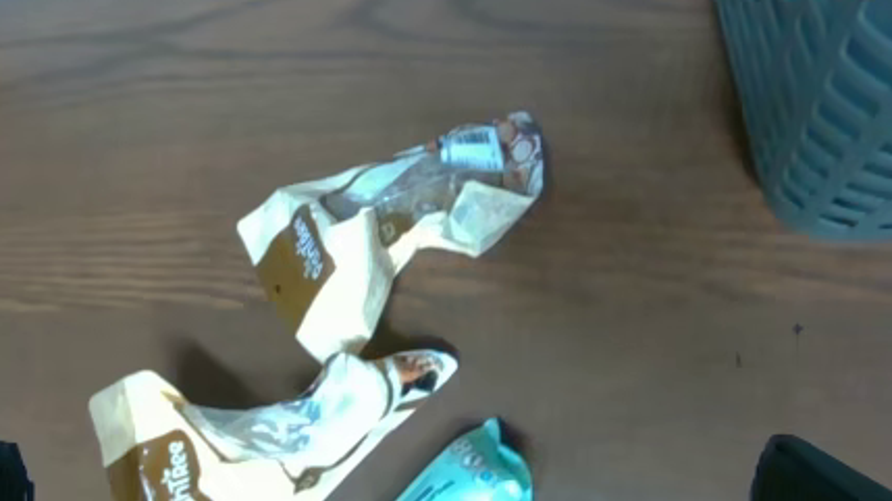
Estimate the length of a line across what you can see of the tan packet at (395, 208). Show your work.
Real span ≈ 21.9 cm
Endpoints: (275, 303), (519, 112)
Span in pixels = √((519 − 275)² + (303 − 112)²) = 310 px
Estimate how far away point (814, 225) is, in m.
0.388
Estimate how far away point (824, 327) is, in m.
0.386
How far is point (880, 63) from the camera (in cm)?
24.4
